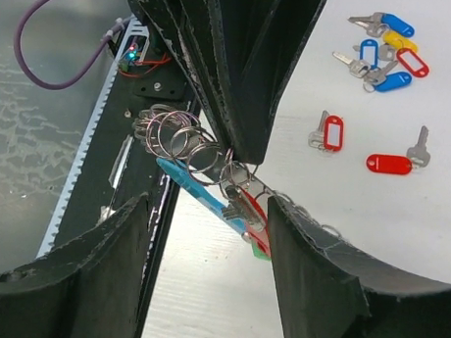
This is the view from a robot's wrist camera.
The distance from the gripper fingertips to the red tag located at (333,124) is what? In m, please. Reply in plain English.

The gap from the gripper tips to the red tag located at (333,124) is around 0.346 m.

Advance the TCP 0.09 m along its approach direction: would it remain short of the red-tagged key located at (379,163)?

yes

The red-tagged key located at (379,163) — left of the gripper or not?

no

